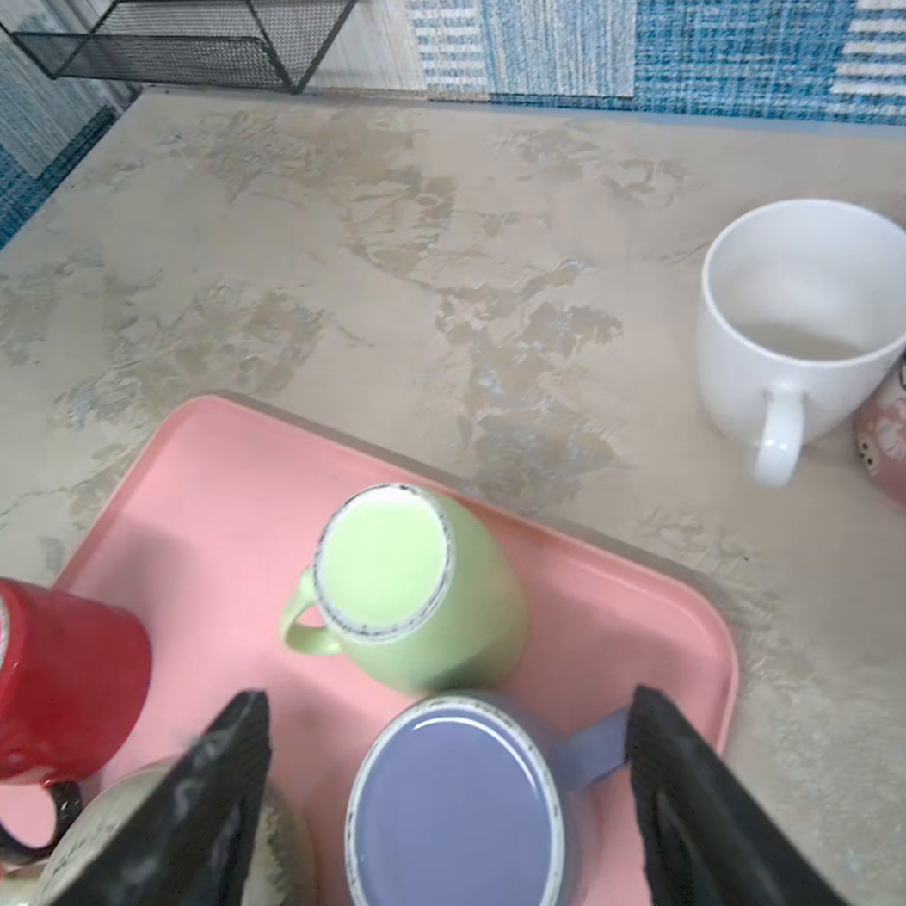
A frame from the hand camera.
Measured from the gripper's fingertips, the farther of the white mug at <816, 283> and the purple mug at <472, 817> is the white mug.
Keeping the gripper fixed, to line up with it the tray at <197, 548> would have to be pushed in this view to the right.
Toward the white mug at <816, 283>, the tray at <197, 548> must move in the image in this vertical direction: up.
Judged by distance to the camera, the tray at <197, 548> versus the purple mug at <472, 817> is farther.
